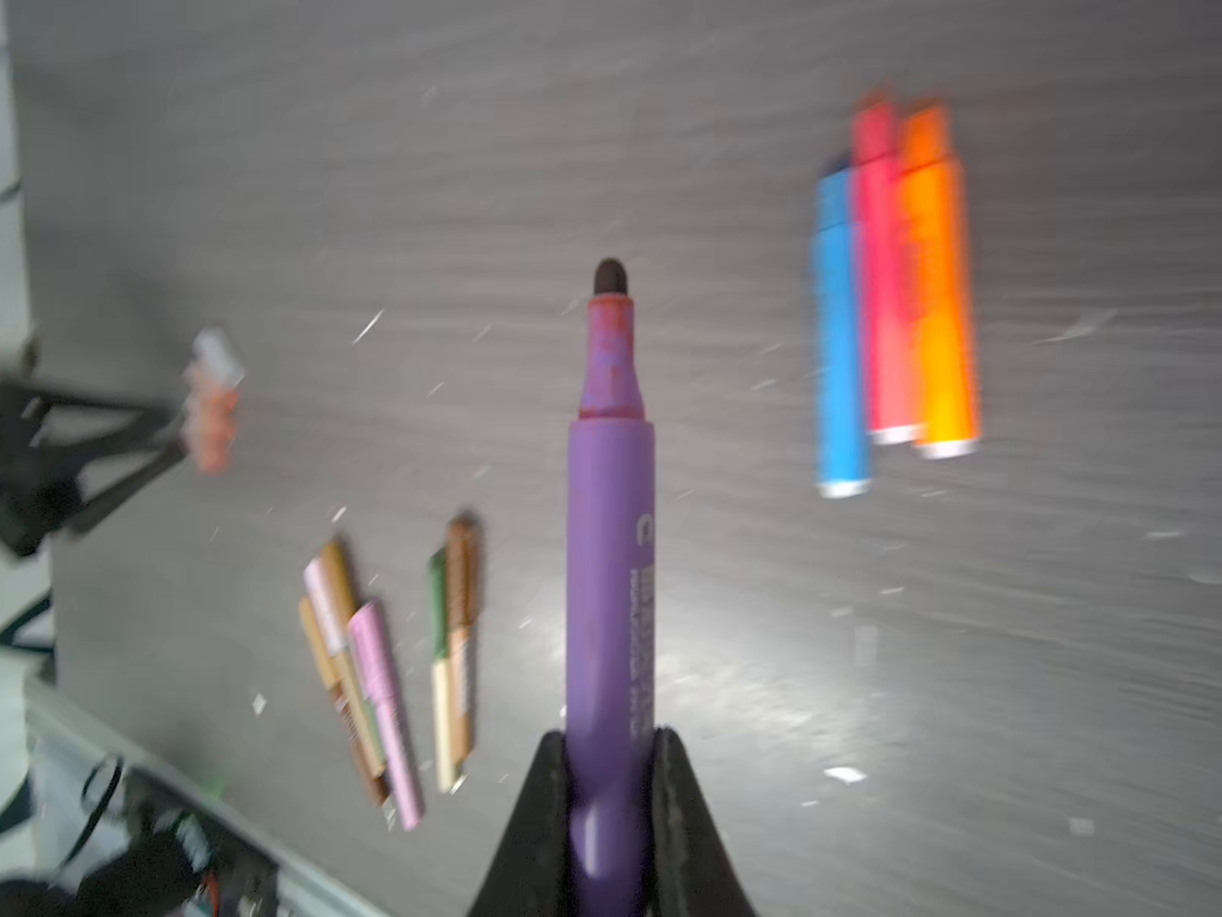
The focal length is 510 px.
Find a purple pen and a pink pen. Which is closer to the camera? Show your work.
Purple pen: pixel (612, 756), depth ≈ 7.2 cm
Pink pen: pixel (368, 625), depth ≈ 33.2 cm
Depths: 7.2 < 33.2
Answer: purple pen
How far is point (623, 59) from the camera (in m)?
0.245
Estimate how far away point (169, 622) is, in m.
0.456
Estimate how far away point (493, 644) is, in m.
0.306
